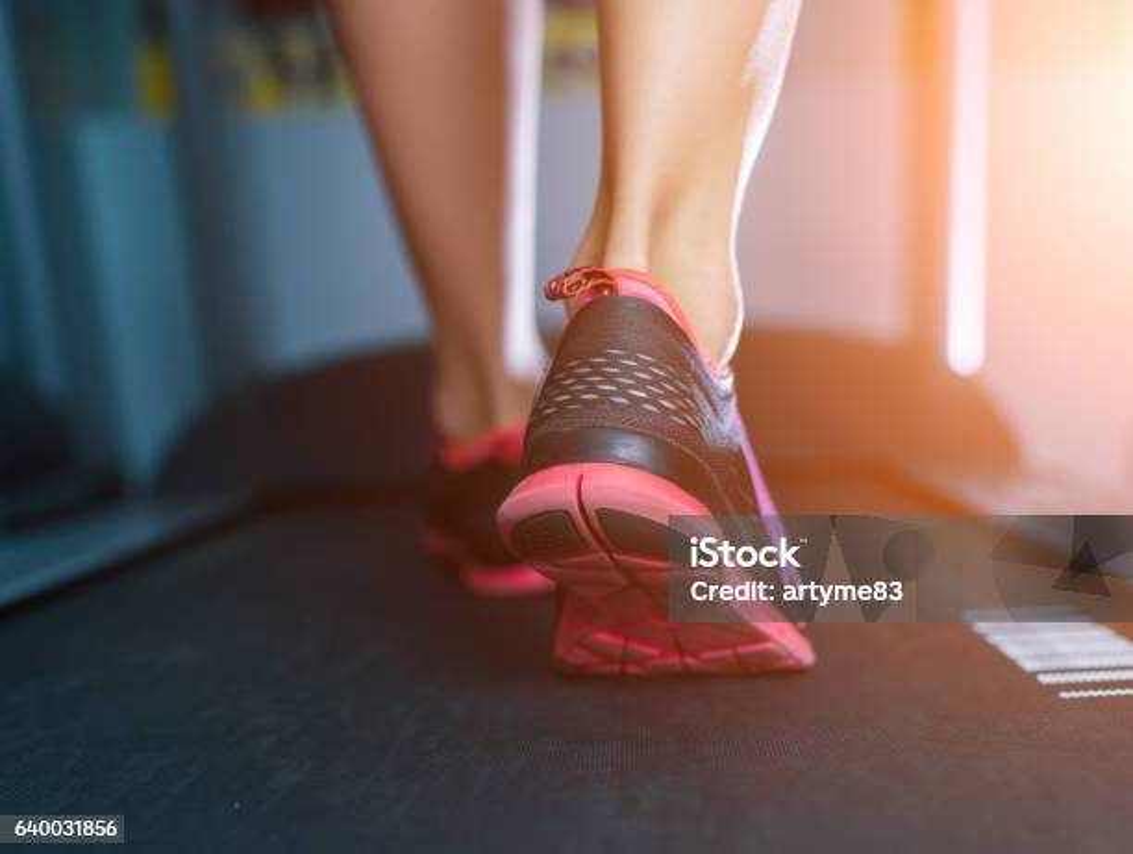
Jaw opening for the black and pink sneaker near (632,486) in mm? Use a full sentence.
Edge to edge, the black and pink sneaker near (632,486) spans 91 millimetres.

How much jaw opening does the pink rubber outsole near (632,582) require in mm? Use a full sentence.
Edge to edge, the pink rubber outsole near (632,582) spans 79 millimetres.

